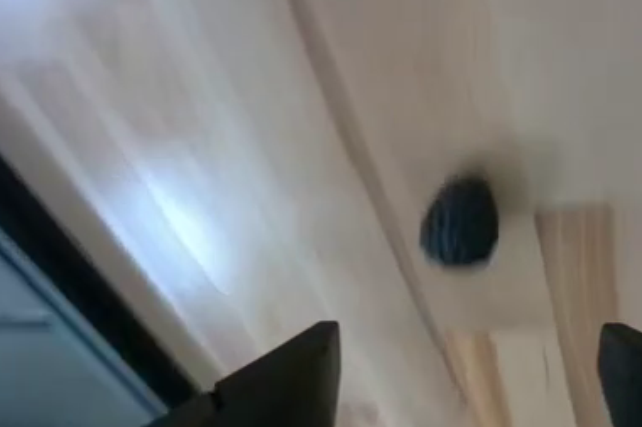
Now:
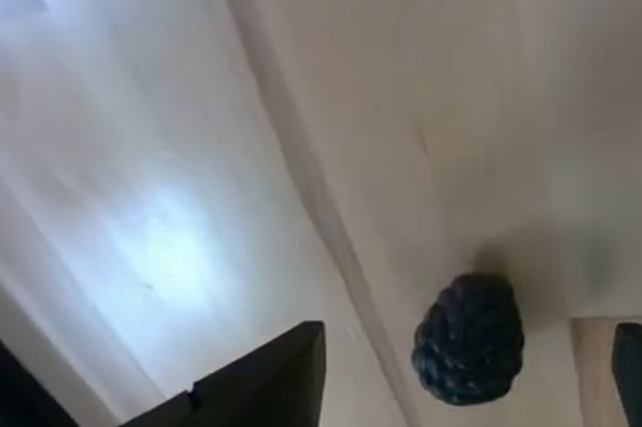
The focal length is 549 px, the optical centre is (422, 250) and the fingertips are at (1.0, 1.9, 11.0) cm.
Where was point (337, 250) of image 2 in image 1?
[361, 167]
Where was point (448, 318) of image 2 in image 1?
[445, 207]
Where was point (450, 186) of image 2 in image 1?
[442, 107]
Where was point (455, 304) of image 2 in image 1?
[448, 199]
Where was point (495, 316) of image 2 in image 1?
[479, 203]
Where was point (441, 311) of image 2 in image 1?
[439, 205]
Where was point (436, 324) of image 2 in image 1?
[437, 213]
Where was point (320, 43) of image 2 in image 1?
[350, 10]
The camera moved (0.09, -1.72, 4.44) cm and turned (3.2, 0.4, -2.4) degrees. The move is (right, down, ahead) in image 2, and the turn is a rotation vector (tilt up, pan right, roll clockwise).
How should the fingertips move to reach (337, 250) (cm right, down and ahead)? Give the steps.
Match in image 1: (361, 167)
Lens distortion: small
Corrected for the turn = (361, 167) rotated by (-3.2, -0.4, 2.4) degrees = (360, 196)
Shift in y = 196 - 250 = -54 px
Pixels from centre = 196 - 250 = -54 px
Depth = (focal length * move down - pixels from centre * move ahead) / shift = (549 * (-1.72) - (-54) * 4.44) / (-54) = (-944.28 - (-239.76)) / (-54) = -704.52 / (-54) = 13.0 cm
Right of the camera = (x - centre x) * depth / focal length = (337 - 422) * 13.0 / 549 = -2.0 cm
Down from the camera = (y - centre y) * depth / focal length = (250 - 250) * 13.0 / 549 = 0.0 cm
Offset = (right, down, depth) - fingertips = (-2.0, 0.0, 13.0) - (1.0, 1.9, 11.0) = (-3.0, -1.9, 2.0) cm
Between the fingers? no
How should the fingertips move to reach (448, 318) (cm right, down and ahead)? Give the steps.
Match in image 1: (445, 207)
Lens distortion: small
Corrected for the turn = (445, 207) rotated by (-3.2, -0.4, 2.4) degrees = (442, 239)
Shift in y = 239 - 318 = -79 px
Pixels from centre = 239 - 250 = -11 px
Depth = (focal length * move down - pixels from centre * move ahead) / shift = (549 * (-1.72) - (-11) * 4.44) / (-79) = (-944.28 - (-48.84)) / (-79) = -895.44 / (-79) = 11.3 cm
Right of the camera = (x - centre x) * depth / focal length = (448 - 422) * 11.3 / 549 = 0.5 cm
Down from the camera = (y - centre y) * depth / focal length = (318 - 250) * 11.3 / 549 = 1.4 cm
Offset = (right, down, depth) - fingertips = (0.5, 1.4, 11.3) - (1.0, 1.9, 11.0) = (-0.5, -0.5, 0.3) cm
Between the fingers? yes
